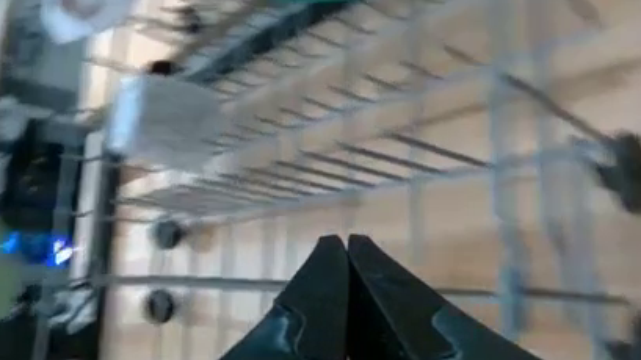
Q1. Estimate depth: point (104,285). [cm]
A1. Close to 84.3 cm.

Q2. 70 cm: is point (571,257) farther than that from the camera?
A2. no

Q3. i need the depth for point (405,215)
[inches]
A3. 15.8 in.

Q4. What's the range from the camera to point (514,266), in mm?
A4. I'd say 331 mm.

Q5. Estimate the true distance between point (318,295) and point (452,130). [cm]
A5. Straight line: 32.8 cm.

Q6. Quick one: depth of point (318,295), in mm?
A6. Looks like 76 mm.

